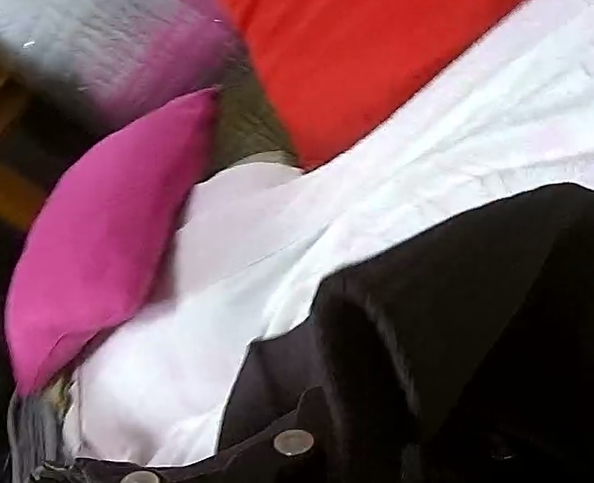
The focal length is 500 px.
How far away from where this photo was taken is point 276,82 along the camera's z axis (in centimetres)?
56.9

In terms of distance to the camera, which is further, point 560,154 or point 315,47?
point 315,47

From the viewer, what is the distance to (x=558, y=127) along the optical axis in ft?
0.873

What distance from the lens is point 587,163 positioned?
0.772 feet

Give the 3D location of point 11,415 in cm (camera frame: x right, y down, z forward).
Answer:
(-46.9, 27.8, 67.7)

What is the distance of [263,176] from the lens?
546 mm

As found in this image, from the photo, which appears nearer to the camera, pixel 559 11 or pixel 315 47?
pixel 559 11

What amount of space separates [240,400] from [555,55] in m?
0.334

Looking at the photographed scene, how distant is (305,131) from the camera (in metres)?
0.546

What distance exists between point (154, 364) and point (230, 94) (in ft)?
1.601

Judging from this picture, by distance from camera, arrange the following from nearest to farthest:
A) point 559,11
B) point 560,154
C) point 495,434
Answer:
1. point 495,434
2. point 560,154
3. point 559,11

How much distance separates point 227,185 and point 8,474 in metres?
0.595

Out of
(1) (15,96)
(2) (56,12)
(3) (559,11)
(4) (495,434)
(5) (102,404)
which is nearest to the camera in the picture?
(4) (495,434)

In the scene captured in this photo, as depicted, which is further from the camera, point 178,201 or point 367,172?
point 178,201

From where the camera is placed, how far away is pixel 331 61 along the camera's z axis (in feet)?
1.655

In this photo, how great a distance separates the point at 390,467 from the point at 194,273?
43.0cm

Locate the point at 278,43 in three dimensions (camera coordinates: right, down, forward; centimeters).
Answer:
(-2.7, -22.8, 55.4)

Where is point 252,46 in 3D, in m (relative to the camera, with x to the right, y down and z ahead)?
(-0.061, -0.239, 0.592)

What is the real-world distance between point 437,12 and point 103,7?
569 mm

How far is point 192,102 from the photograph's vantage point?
675 millimetres

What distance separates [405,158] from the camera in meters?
0.383

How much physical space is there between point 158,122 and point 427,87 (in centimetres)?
37.4

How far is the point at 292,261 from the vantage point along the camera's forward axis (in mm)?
443
